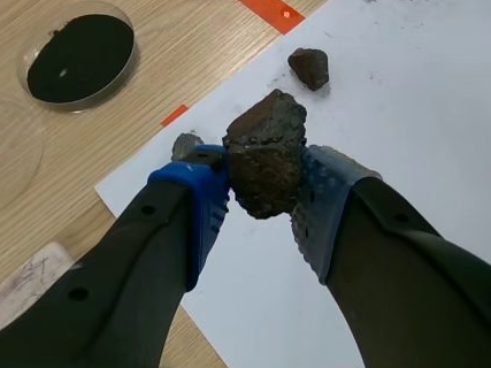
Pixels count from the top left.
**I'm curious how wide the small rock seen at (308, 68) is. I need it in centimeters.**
2.7cm

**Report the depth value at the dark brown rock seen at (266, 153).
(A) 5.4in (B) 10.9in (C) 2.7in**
A

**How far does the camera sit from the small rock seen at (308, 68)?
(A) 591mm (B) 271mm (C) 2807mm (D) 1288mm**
B

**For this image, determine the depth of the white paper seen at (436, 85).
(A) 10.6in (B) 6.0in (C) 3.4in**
A

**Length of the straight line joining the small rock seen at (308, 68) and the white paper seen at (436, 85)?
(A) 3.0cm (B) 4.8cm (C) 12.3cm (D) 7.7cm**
D

